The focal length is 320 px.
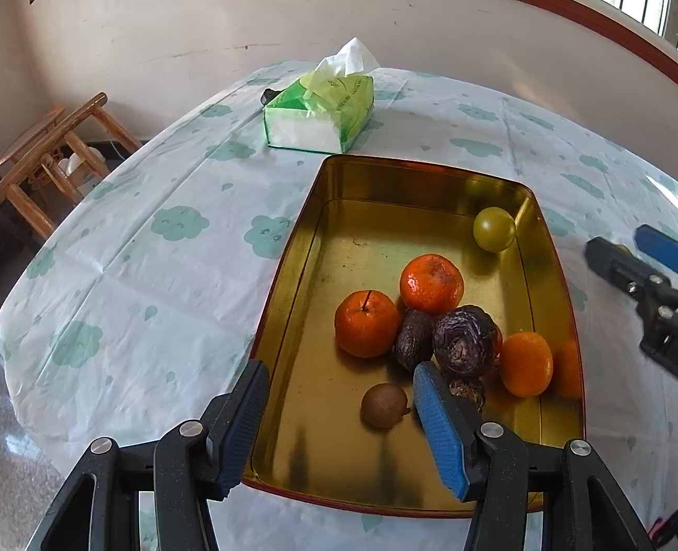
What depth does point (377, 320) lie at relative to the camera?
175 mm

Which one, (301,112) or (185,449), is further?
(301,112)

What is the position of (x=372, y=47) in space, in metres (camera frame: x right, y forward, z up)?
(0.099, 0.781, 0.687)

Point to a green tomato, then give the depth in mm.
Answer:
[493,228], 227 mm

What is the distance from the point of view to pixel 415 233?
0.258 m

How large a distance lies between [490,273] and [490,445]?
0.191 m

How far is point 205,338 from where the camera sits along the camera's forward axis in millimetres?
205

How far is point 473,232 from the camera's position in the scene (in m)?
0.258

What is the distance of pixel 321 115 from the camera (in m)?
0.302

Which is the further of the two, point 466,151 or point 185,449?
point 466,151

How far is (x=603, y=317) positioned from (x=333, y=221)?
0.254 metres

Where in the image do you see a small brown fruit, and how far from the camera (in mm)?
[383, 405], 159 mm

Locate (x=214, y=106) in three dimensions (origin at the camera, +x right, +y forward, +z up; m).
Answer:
(-0.203, 0.443, 0.276)

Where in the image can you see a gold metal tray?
[287, 295]

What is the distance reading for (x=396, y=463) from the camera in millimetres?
156

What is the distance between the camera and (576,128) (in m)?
0.430

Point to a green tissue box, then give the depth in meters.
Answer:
[320,110], 0.299 meters

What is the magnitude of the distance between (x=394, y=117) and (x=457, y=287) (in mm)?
300

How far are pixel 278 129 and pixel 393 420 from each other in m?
0.311

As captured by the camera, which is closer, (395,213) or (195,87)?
(395,213)

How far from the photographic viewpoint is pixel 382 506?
141mm
